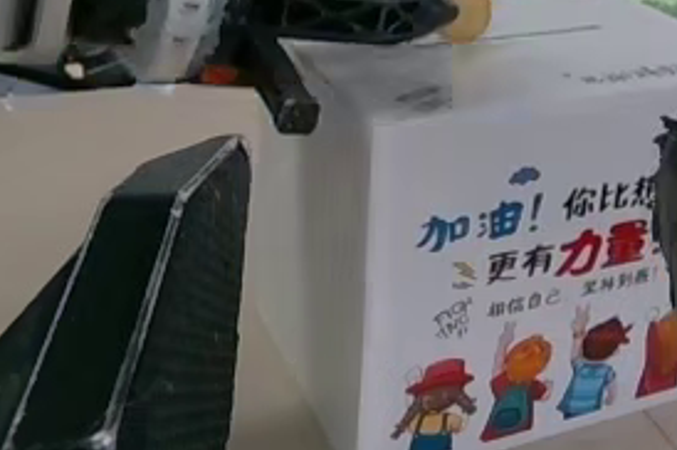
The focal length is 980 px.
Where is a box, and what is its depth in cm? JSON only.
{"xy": [463, 288], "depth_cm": 31.5}
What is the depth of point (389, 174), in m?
0.286
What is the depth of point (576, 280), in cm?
33.2
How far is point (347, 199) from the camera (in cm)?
30.3
